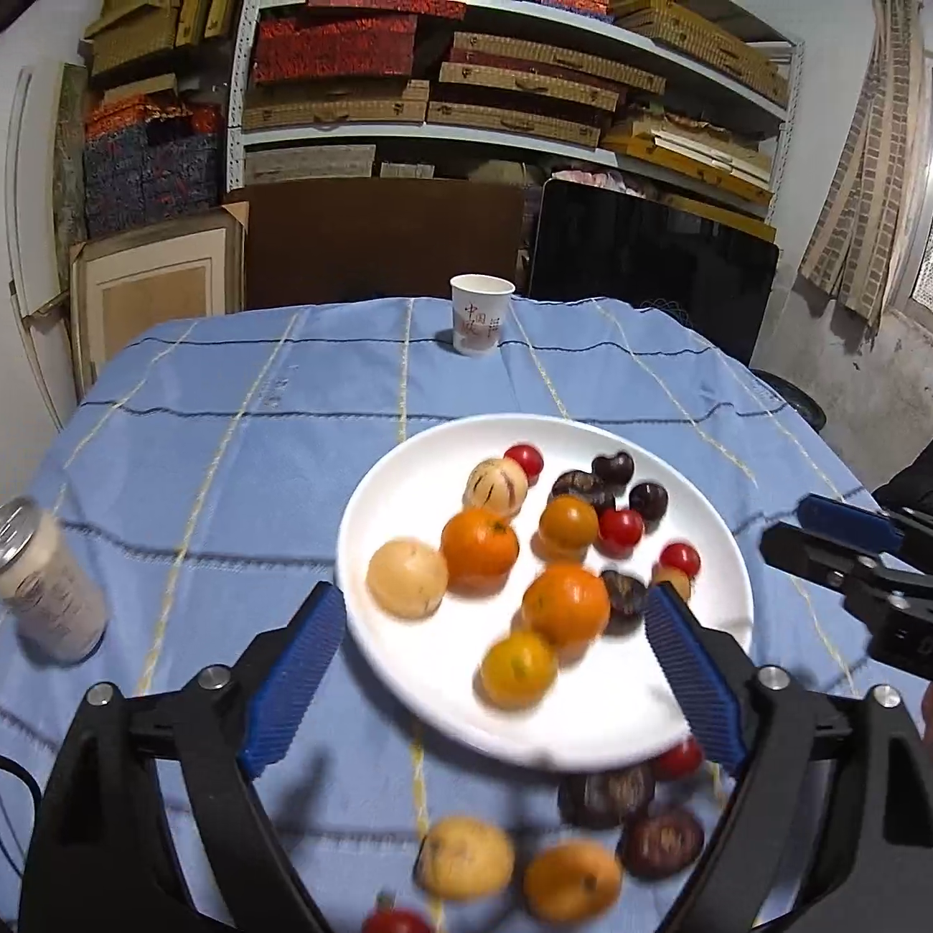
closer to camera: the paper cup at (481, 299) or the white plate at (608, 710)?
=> white plate
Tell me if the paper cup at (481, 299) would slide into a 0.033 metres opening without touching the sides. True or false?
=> false
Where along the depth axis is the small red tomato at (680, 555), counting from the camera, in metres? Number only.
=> 0.265
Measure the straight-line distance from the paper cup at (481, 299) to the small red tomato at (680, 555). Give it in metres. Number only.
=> 0.335
